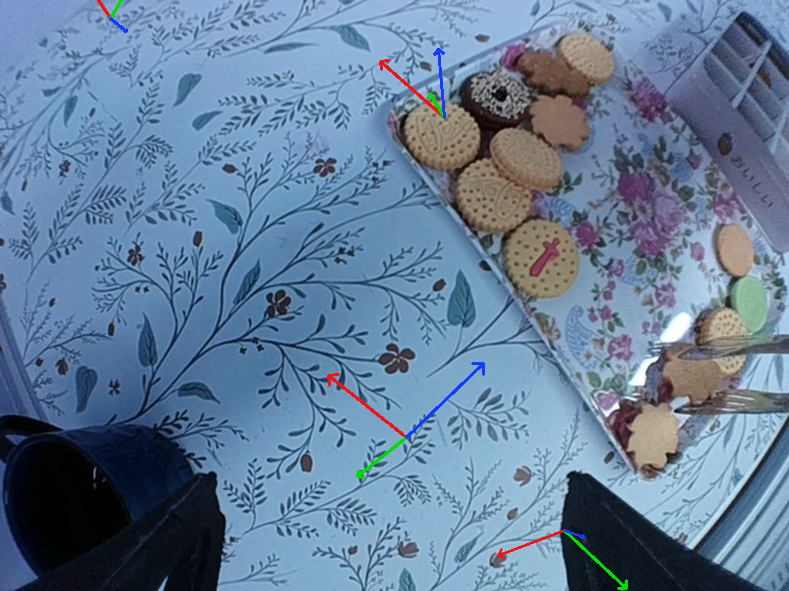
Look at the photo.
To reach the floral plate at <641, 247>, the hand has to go right.
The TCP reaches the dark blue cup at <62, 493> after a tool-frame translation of 175 mm to the left, 78 mm down and 33 mm forward.
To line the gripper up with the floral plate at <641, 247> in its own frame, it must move 6 mm up.
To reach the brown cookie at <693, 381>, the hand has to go right.
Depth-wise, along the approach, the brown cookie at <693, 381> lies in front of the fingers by 113 mm.
